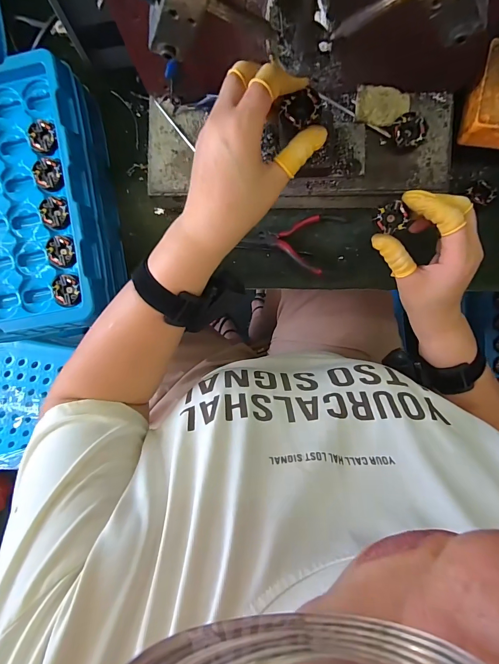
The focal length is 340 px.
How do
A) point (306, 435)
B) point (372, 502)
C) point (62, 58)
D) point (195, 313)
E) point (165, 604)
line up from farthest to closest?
1. point (62, 58)
2. point (195, 313)
3. point (306, 435)
4. point (372, 502)
5. point (165, 604)

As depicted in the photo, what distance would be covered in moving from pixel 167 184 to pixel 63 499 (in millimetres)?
295

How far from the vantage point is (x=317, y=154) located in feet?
0.99

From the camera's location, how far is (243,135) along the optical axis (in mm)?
232

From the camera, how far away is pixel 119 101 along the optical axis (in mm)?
401

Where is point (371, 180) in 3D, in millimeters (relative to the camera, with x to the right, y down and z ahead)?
(117, -146, 326)

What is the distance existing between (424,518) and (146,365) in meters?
0.25

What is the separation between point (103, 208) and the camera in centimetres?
37.3

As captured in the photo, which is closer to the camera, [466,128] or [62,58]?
[466,128]

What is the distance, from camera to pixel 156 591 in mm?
175

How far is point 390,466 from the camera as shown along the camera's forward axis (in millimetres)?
249

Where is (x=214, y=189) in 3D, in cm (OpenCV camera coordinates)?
(-2.6, -10.5, 24.8)

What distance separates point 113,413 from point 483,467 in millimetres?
299

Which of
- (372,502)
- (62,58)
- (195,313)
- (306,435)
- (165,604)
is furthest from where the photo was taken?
(62,58)

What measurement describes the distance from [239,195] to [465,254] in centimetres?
19.6

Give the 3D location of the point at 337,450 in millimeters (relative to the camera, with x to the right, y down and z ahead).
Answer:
(66, 90, 255)

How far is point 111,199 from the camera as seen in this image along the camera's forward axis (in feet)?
1.29

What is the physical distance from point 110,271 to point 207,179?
0.17 m

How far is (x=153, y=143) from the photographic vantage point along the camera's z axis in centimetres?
34.9

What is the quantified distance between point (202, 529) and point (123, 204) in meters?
0.36

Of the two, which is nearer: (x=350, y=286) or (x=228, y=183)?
(x=228, y=183)

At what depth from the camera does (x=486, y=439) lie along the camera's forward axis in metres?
0.28

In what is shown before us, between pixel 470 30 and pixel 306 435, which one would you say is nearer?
pixel 470 30
